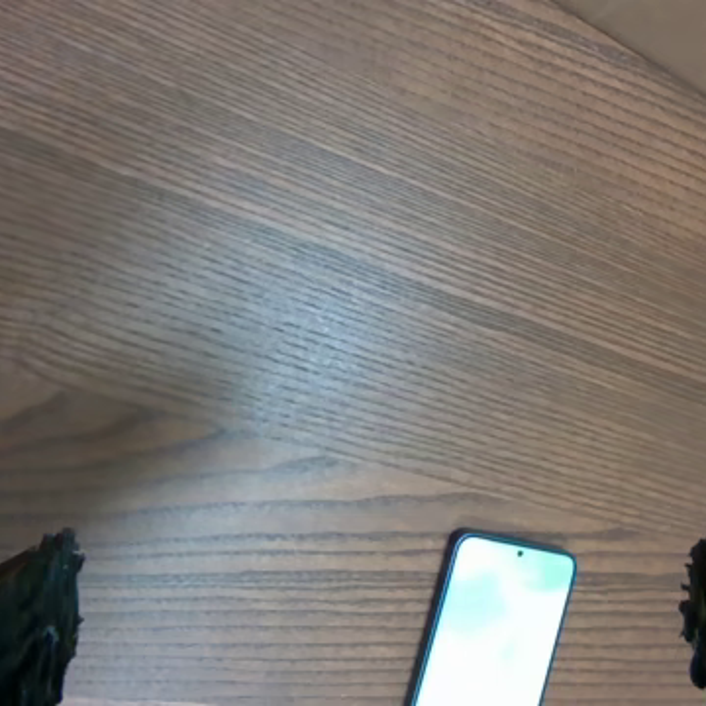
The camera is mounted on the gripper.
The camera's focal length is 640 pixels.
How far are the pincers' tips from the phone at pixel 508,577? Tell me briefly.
About 25.1 centimeters from the phone at pixel 508,577.
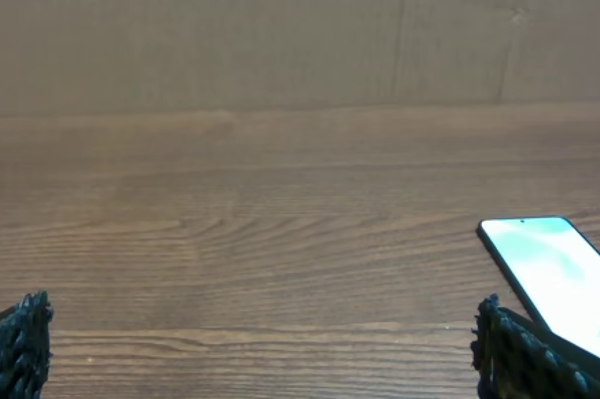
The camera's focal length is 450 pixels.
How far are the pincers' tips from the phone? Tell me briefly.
About 30.3 centimeters from the phone.
